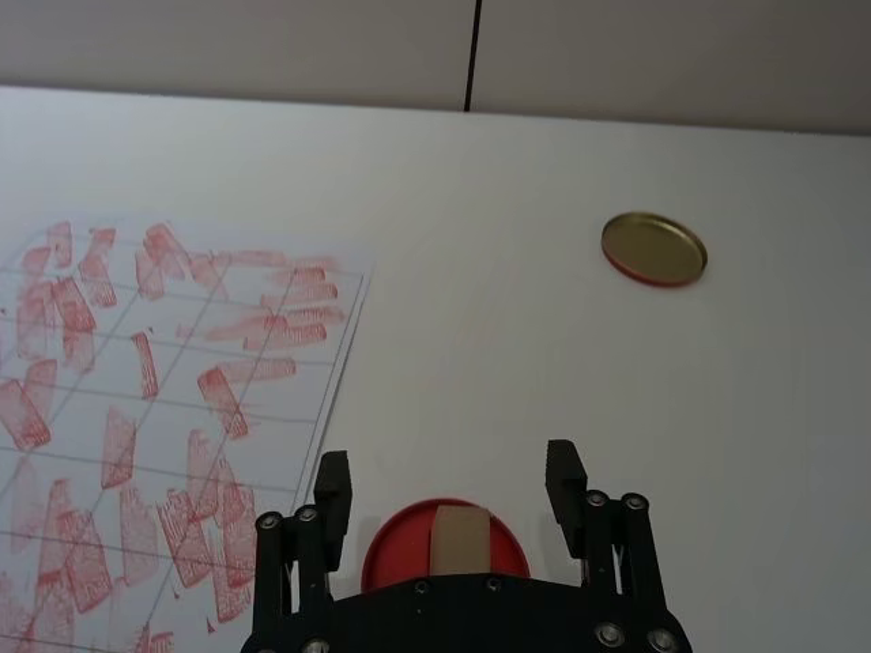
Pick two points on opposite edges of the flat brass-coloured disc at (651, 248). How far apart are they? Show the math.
True span ≈ 6.5 cm
Endpoints: (601, 232), (705, 267)
Span in pixels = sqrt((705 - 601)^2 + (267 - 232)^2) = 110 px
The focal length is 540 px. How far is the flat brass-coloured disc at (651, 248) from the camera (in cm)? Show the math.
Depth = focal length * true span / span in pixels = 540 * 6.5 / 110 = 31.9 cm
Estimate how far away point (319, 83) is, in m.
0.422
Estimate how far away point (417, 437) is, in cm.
24.3
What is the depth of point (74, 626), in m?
0.187
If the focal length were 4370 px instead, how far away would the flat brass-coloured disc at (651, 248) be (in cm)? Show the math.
Depth = focal length * true span / span in pixels = 4370 * 6.5 / 110 = 258.2 cm
